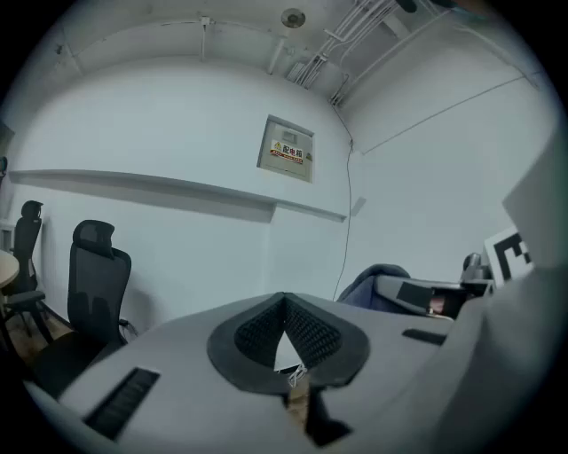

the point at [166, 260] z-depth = 72cm
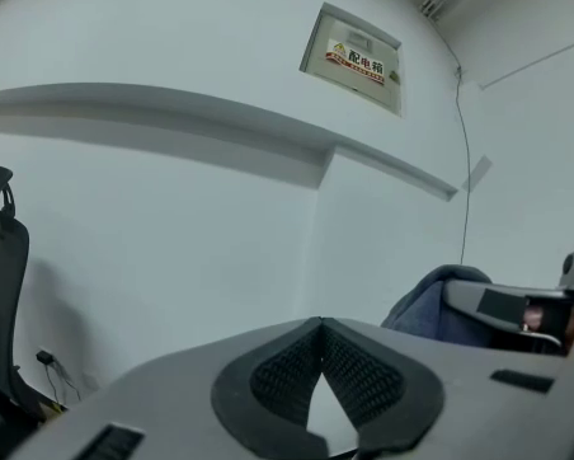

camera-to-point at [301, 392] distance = 9cm
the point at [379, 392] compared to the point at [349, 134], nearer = the point at [379, 392]
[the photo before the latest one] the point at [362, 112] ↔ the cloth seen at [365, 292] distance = 188cm
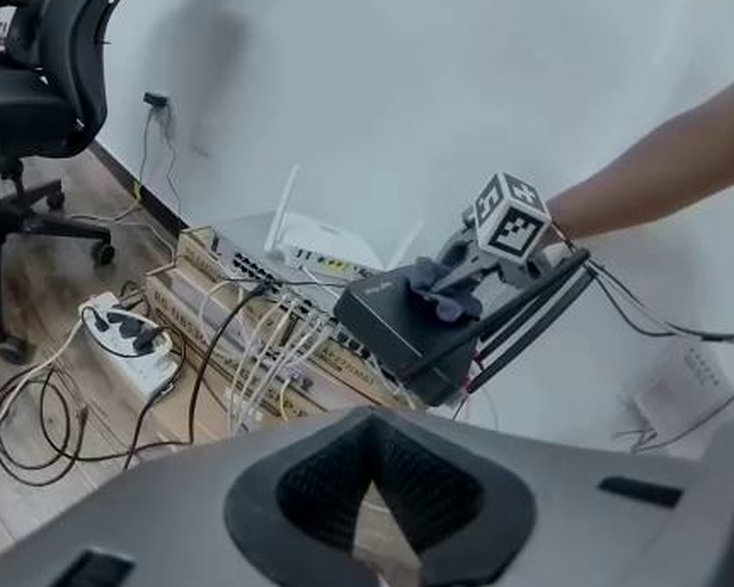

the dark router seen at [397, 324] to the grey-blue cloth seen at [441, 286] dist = 11cm
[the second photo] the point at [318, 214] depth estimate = 66cm
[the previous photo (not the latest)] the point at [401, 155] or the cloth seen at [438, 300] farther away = the point at [401, 155]
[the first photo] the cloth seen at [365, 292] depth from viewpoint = 14cm
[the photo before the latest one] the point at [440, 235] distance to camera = 73cm
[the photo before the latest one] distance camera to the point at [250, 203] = 65cm
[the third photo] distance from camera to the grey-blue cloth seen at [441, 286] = 36cm
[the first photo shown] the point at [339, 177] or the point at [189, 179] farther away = the point at [339, 177]
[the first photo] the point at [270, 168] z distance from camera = 96cm
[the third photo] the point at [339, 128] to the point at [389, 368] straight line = 48cm
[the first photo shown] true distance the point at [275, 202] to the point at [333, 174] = 63cm
